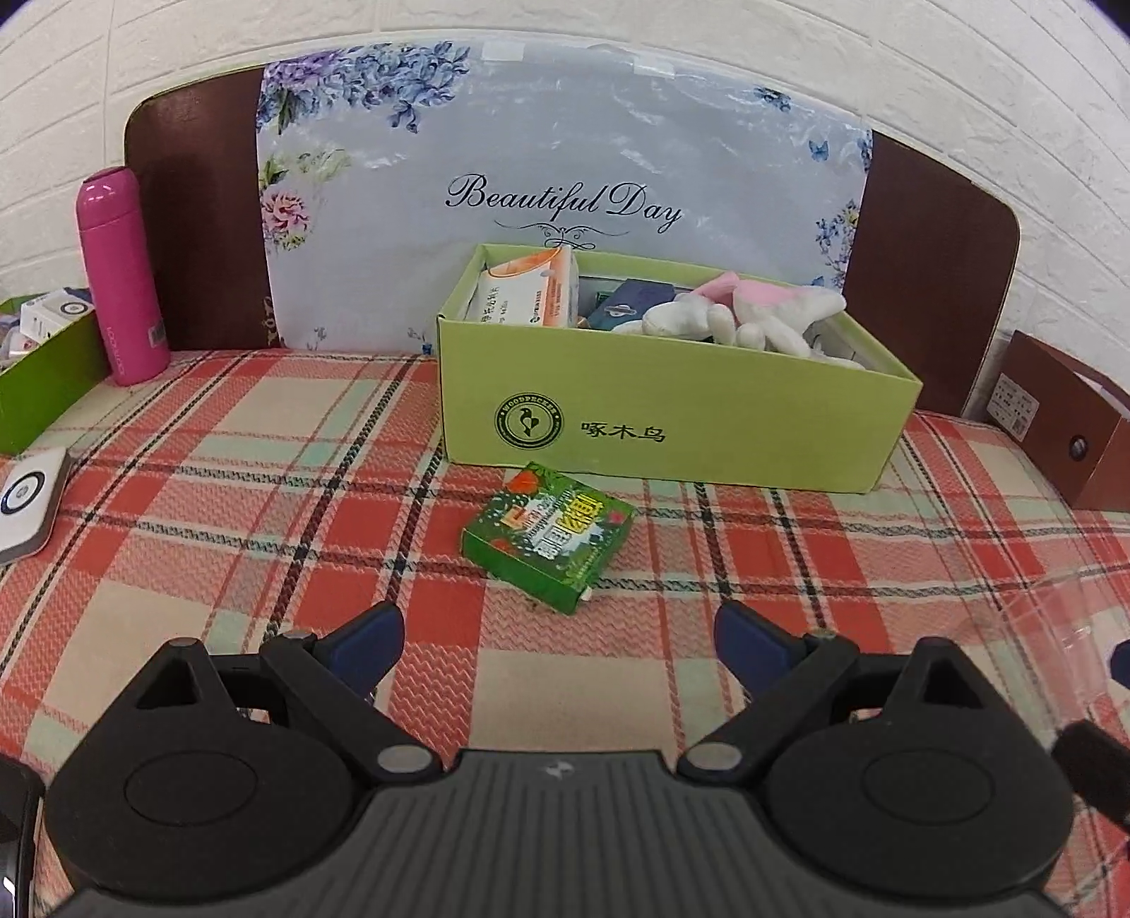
Can you tell me which is farther away, the checked cloth at (241, 498) or the pink bottle at (147, 358)?

the pink bottle

What's the grasp width for the small green printed carton at (547, 534)?

62 mm

